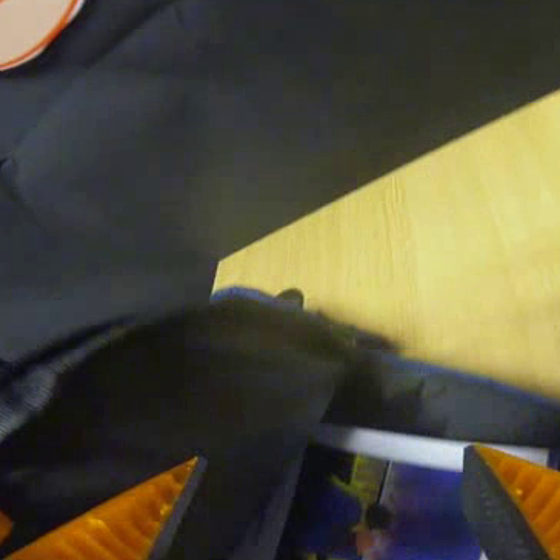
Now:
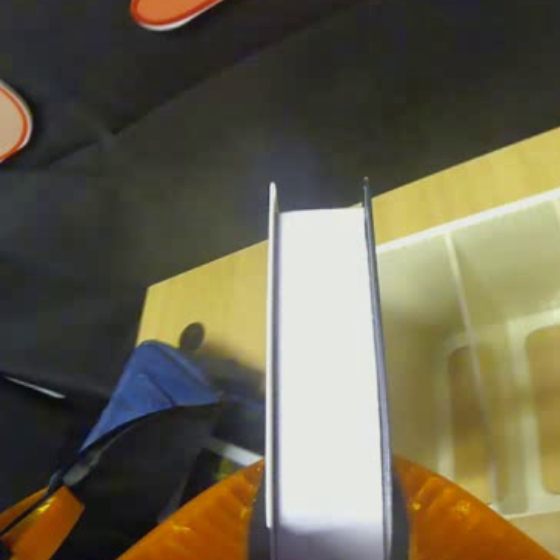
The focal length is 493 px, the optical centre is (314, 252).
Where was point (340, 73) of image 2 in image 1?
out of view
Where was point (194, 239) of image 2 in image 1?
[286, 176]
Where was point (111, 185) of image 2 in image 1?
[186, 78]
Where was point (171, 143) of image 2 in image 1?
[280, 2]
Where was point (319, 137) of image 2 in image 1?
[468, 4]
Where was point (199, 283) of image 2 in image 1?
[287, 247]
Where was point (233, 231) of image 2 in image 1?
[338, 162]
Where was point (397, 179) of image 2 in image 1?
[549, 82]
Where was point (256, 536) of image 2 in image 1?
on the gripper
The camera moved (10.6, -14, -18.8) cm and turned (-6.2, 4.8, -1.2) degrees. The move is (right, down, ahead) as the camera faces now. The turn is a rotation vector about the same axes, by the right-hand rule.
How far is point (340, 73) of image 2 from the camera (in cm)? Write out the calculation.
Same point in image 1: out of view, so can't triangulate
Depth ≈ 44.5 cm
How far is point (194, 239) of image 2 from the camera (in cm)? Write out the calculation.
Same point in image 1: (286, 176)
Lens distortion: too large to triangulate
Depth ≈ 73.9 cm
